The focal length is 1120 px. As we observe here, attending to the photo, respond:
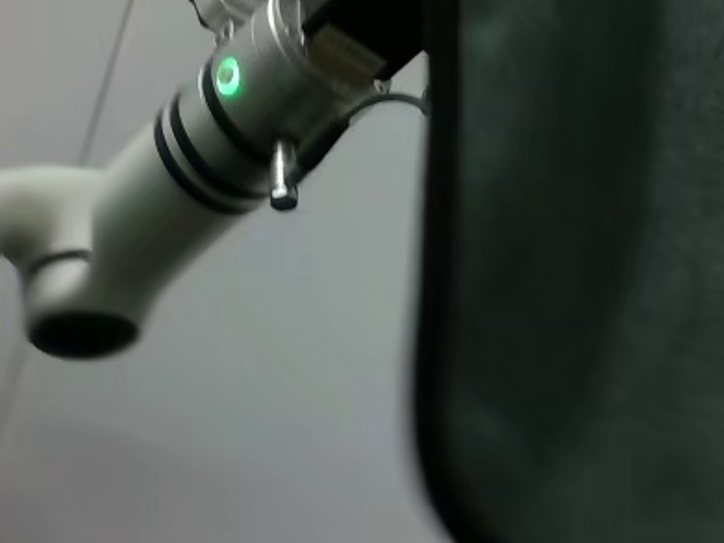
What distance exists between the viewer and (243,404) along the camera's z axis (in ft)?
2.74

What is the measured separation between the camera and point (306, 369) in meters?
0.87

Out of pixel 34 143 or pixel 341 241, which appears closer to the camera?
pixel 34 143

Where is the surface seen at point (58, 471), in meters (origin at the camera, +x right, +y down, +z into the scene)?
(-0.203, 0.134, 0.753)

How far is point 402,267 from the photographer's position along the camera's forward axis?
926mm

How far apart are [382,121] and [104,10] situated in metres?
0.24

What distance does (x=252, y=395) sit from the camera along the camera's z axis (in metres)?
0.84

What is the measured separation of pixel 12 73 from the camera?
76.7cm

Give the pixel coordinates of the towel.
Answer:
[656, 225]

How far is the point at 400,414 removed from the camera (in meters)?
0.91

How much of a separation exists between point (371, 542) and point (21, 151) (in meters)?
0.40

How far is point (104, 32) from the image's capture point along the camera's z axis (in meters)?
0.81

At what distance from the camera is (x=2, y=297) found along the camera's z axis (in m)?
0.75

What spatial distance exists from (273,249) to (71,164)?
165mm

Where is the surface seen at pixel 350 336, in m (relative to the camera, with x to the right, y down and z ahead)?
(-0.009, 0.052, 0.892)

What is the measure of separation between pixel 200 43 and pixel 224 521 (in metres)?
0.35
